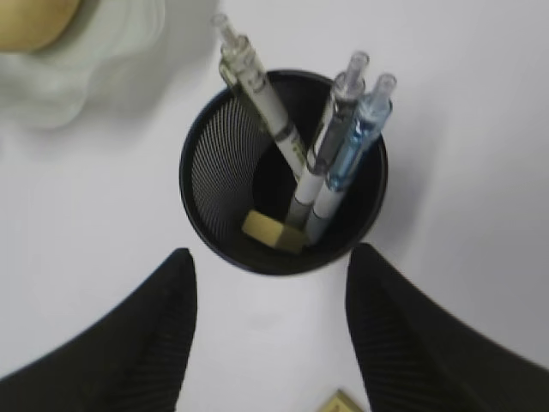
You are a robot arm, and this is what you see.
Check whether the pen @ <241, 68> sits less than 10 cm away from the jaw tips. Yes or no?
Answer:
Yes
